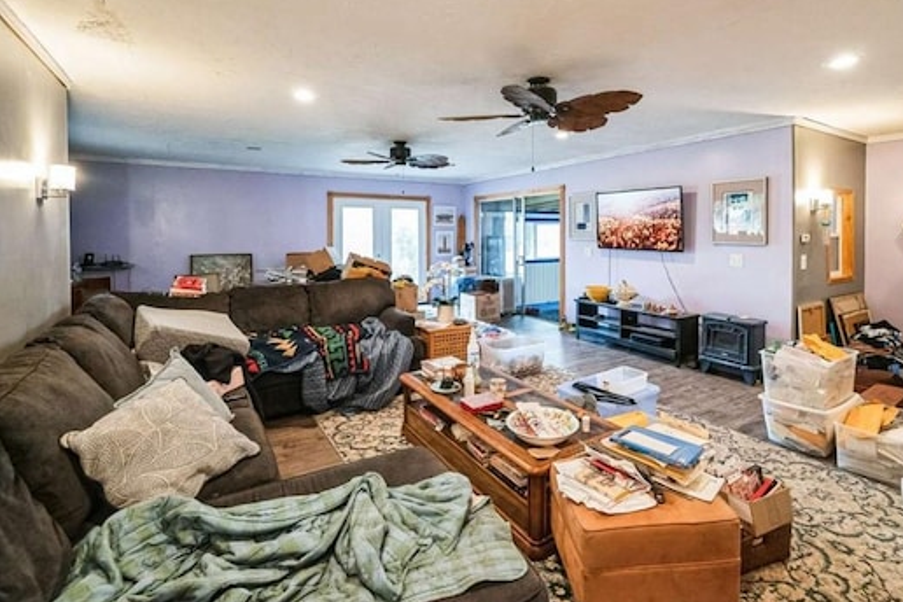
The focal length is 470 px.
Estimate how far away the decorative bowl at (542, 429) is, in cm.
209.6
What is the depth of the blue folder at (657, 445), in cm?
180.8
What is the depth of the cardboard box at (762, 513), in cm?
186.1
